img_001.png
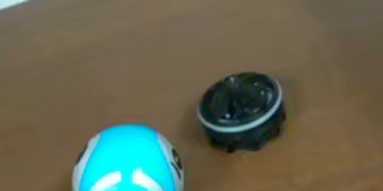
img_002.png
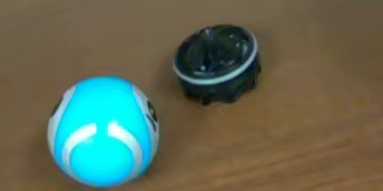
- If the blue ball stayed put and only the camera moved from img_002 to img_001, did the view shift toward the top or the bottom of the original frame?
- the top
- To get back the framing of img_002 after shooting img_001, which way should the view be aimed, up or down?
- down
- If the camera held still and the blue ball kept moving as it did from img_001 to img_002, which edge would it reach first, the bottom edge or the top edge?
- the top edge
